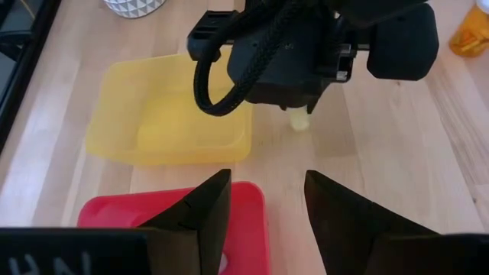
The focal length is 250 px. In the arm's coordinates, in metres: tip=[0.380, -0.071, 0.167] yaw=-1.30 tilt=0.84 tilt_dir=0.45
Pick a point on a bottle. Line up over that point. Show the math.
Bottle: pixel (471, 35)
Spot straight below the gripper: (288, 231)
Error right in the picture ≈ 0.222 m
Error up in the picture ≈ 0.199 m
Picture right, in the arm's axes = (cos(yaw), sin(yaw)) = (cos(-1.30), sin(-1.30)) = (0.267, -0.964)
Picture up, in the arm's axes = (-sin(yaw), cos(yaw)) = (0.964, 0.267)
Move = error right × picture right + error up × picture up = 0.222 × (0.267, -0.964) + 0.199 × (0.964, 0.267) = (0.251, -0.161) m
Goal = tip + move = (0.380, -0.071) + (0.251, -0.161) = (0.631, -0.232) m
Length of the move = √(0.251² + (-0.161)²) = 0.298 m
Lined up already (within 0.02 m)? 0.298 ≥ 0.02, so no
